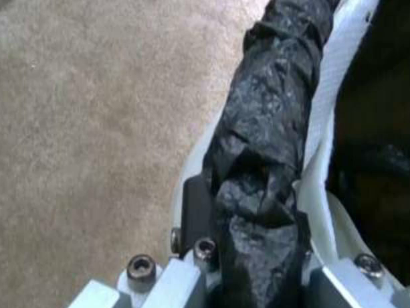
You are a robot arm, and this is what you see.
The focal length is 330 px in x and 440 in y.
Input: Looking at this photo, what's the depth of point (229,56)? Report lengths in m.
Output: 0.625m
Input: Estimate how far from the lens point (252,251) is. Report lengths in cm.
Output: 9.0cm
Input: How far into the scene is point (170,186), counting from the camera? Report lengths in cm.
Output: 49.0cm
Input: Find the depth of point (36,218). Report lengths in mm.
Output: 421mm
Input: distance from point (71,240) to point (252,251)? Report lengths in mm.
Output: 388mm
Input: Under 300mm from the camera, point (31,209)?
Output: no
